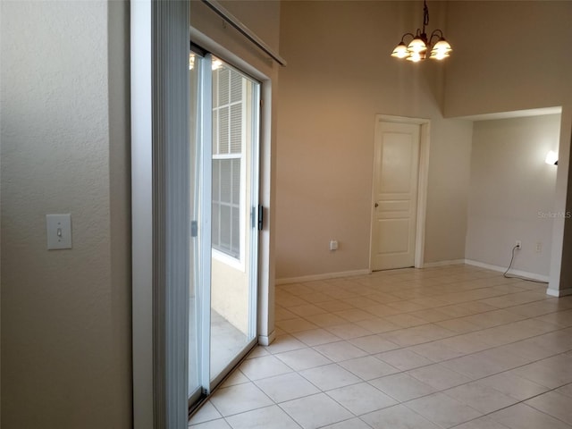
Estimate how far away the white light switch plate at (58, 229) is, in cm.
139.6
